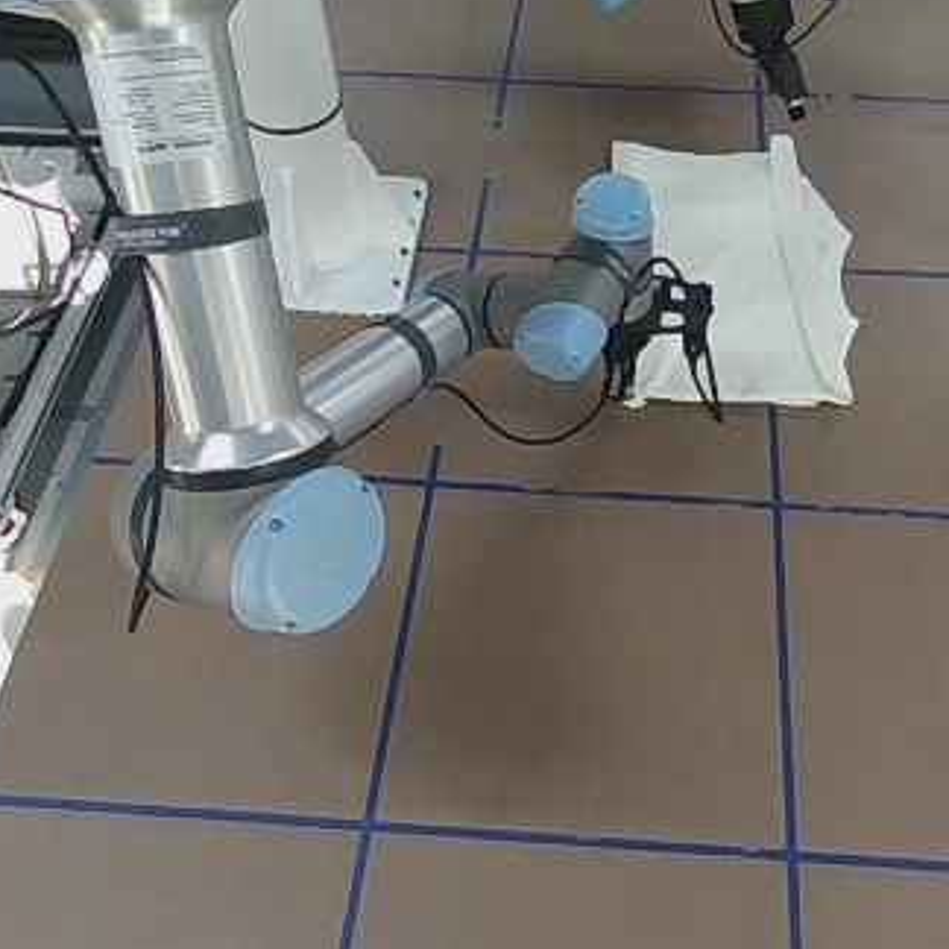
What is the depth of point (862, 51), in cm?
176.4
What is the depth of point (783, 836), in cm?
101.2
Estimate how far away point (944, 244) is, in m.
1.492
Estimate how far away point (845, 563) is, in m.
1.190
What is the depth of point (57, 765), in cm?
105.0
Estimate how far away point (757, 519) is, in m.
1.224
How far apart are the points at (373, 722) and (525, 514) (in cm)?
29.2
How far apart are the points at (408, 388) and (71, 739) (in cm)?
48.8
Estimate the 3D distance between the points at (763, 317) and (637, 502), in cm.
33.7
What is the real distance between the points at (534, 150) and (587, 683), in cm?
87.9
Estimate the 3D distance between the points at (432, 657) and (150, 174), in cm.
60.6
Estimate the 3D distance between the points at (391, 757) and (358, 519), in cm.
40.0
